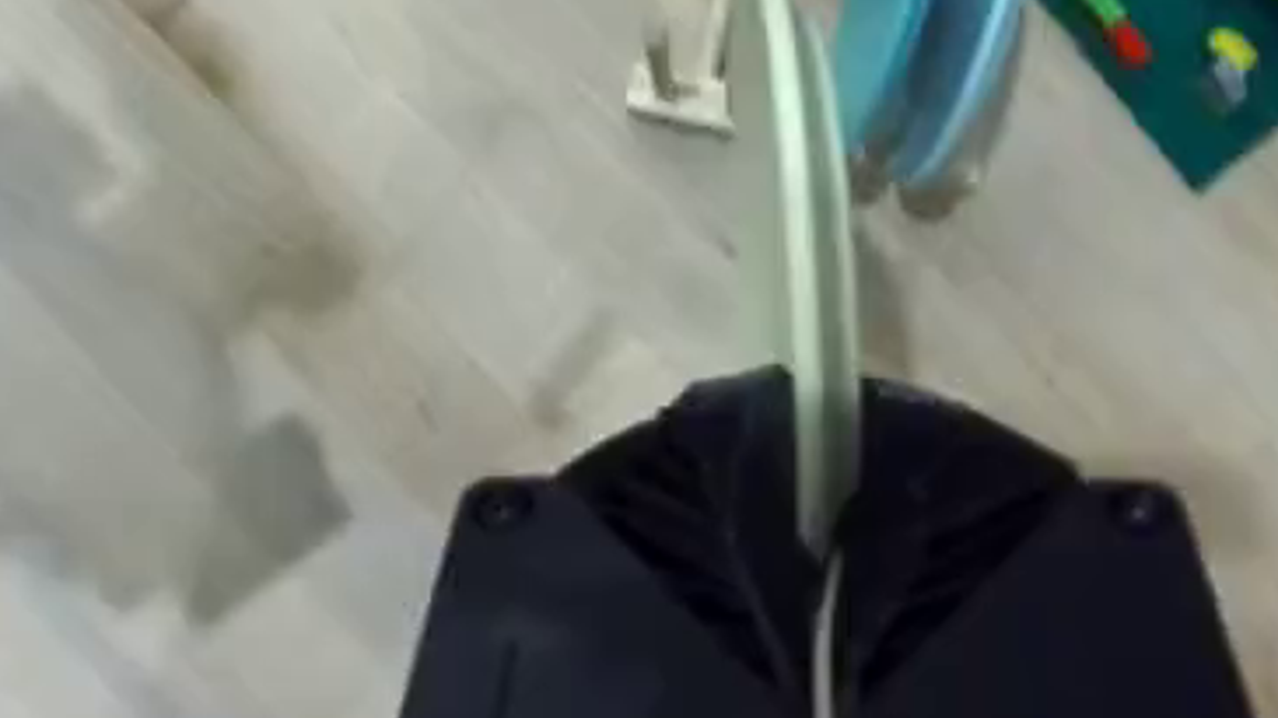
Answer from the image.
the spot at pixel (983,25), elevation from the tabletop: 11 centimeters
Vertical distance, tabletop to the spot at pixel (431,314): 0 centimeters
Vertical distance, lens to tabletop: 45 centimeters
